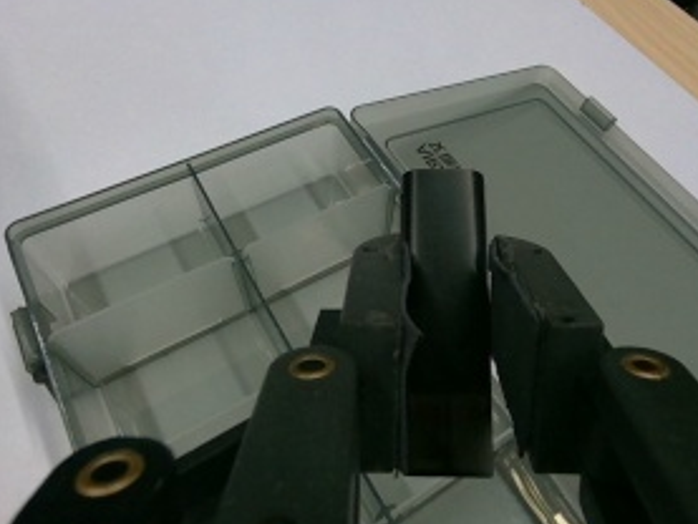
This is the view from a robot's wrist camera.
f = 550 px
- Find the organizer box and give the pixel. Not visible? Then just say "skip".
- [182, 288]
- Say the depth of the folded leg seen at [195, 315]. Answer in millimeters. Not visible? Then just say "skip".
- skip
